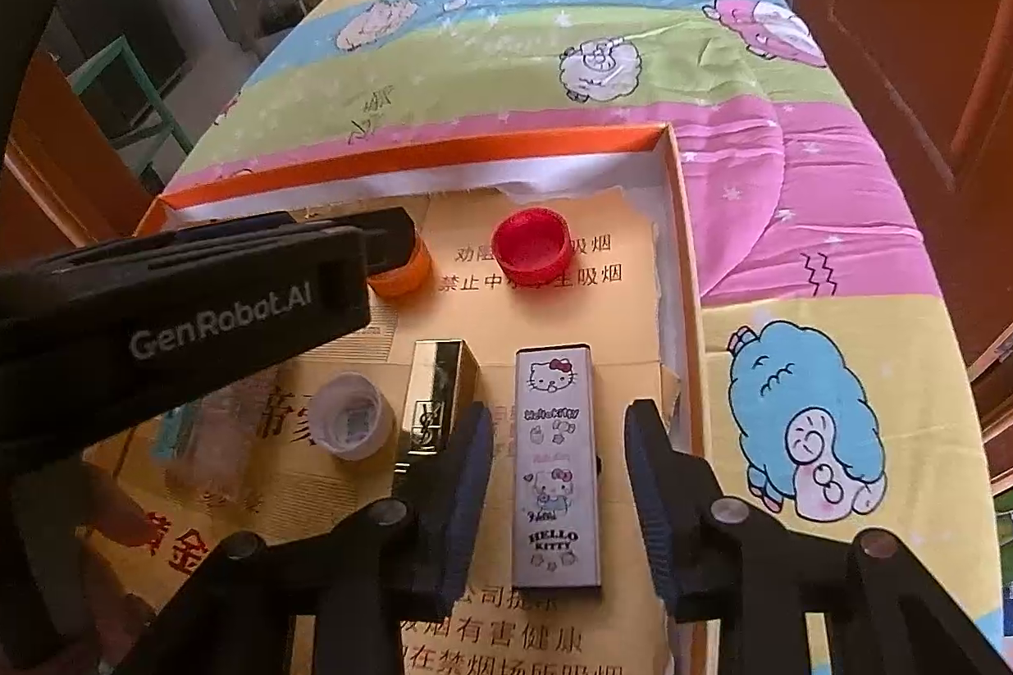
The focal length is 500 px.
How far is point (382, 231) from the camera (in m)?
0.137
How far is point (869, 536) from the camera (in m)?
0.065
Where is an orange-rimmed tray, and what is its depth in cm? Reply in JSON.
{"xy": [683, 238], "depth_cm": 16.1}
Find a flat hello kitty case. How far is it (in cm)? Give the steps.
Location: (556, 463)
Opposite edges: (513, 469), (599, 469)
Apparent span = 599 - 513 = 86 px
Physical span ≈ 2.5 cm
Distance from the camera = focal length × physical span / apparent span = 500 × 2.5 / 86 = 14.5 cm
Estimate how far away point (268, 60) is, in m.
0.412
